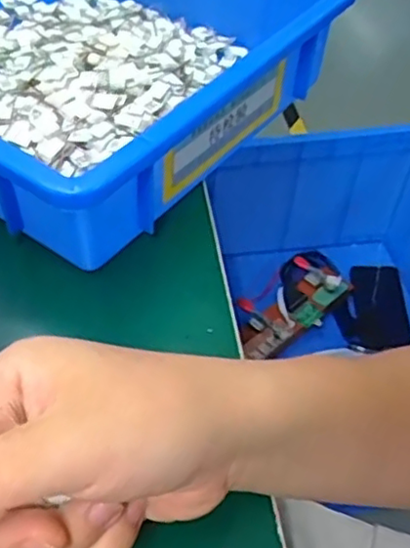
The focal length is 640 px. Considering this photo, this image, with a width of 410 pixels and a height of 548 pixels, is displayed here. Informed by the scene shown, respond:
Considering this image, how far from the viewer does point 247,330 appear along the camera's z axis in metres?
0.946

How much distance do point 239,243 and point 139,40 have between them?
0.590m

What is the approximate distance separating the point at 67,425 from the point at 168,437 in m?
0.034

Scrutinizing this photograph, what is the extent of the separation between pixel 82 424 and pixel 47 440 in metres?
0.012

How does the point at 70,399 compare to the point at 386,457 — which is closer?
the point at 70,399

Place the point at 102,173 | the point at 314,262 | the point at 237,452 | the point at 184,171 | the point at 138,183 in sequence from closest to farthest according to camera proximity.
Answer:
the point at 237,452, the point at 102,173, the point at 138,183, the point at 184,171, the point at 314,262

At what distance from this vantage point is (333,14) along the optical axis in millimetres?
456

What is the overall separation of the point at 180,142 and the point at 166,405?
0.627 feet

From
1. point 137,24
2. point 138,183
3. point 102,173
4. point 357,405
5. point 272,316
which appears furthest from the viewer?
point 272,316

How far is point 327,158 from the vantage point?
0.968 meters

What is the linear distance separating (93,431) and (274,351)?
76.0 centimetres

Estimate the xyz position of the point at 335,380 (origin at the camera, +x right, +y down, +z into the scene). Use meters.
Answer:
(0.054, 0.044, 0.270)

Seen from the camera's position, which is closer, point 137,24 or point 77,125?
point 77,125

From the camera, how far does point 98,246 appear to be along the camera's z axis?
1.173 ft

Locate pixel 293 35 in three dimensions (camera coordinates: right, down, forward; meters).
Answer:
(0.058, -0.157, 0.433)

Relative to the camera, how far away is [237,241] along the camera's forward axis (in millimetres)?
1056

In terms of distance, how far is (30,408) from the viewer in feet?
0.712

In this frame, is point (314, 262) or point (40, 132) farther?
point (314, 262)

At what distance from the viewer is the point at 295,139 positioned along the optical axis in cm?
92.8

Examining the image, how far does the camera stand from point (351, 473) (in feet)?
0.944

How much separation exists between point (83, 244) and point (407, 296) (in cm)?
83.4

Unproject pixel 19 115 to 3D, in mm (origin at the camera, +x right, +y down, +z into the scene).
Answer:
(-126, -107, 433)

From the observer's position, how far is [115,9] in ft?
1.765
